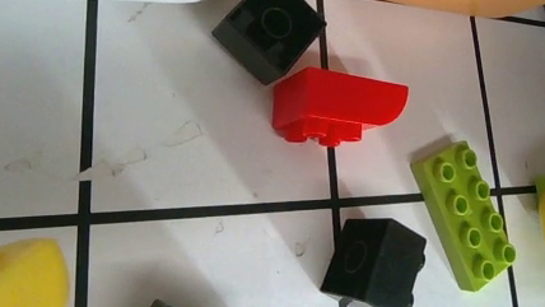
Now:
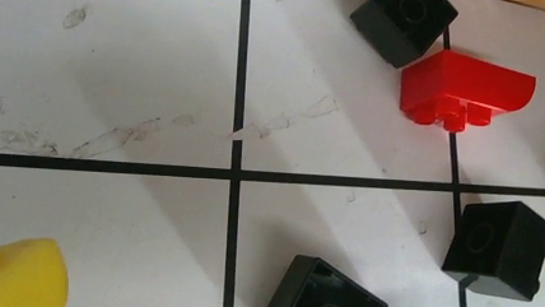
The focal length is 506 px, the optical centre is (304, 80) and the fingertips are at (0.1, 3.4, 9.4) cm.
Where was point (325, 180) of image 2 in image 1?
[189, 212]
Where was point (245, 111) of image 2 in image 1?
[93, 147]
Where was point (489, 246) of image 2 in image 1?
[363, 267]
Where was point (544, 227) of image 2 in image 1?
[417, 241]
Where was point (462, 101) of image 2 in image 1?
[329, 120]
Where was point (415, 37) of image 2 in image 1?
[279, 54]
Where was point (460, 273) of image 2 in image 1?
[336, 295]
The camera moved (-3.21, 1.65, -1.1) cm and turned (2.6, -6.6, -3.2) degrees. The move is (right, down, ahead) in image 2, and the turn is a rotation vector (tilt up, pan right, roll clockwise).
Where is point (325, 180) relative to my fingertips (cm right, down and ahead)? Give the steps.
Match in image 1: (189, 212)
Lens distortion: small
Without the rotation = (189, 212) rotated by (-2.6, 6.6, 3.2) degrees = (240, 229)
Shift in x = 240 − 325 = -85 px
Pixels from centre = 240 − 304 = -64 px
Depth = (focal length × move right − pixels from centre × move ahead) ÷ shift = (506 × (-3.21) − (-64) × (-1.1)) ÷ (-85) = (-1624.26 − 70.4) ÷ (-85) = -1694.66 ÷ (-85) = 19.9 cm
Right of the camera = (x − centre x) × depth ÷ focal length = (325 − 304) × 19.9 ÷ 506 = 0.8 cm
Down from the camera = (y − centre y) × depth ÷ focal length = (180 − 80) × 19.9 ÷ 506 = 3.9 cm
Offset = (right, down, depth) − fingertips = (0.8, 3.9, 19.9) − (0.1, 3.4, 9.4) = (0.7, 0.5, 10.5) cm
Would closing now pinch that exact spot? no
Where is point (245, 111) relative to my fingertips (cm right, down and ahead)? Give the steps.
Match in image 1: (93, 147)
Lens distortion: small
Without the rotation = (93, 147) rotated by (-2.6, 6.6, 3.2) degrees = (154, 157)
Shift in x = 154 − 245 = -91 px
Pixels from centre = 154 − 304 = -150 px
Depth = (focal length × move right − pixels from centre × move ahead) ÷ shift = (506 × (-3.21) − (-150) × (-1.1)) ÷ (-91) = (-1624.26 − 165) ÷ (-91) = -1789.26 ÷ (-91) = 19.7 cm
Right of the camera = (x − centre x) × depth ÷ focal length = (245 − 304) × 19.7 ÷ 506 = -2.3 cm
Down from the camera = (y − centre y) × depth ÷ focal length = (111 − 80) × 19.7 ÷ 506 = 1.2 cm
Offset = (right, down, depth) − fingertips = (-2.3, 1.2, 19.7) − (0.1, 3.4, 9.4) = (-2.4, -2.2, 10.3) cm
Would closing now pinch that exact spot? no
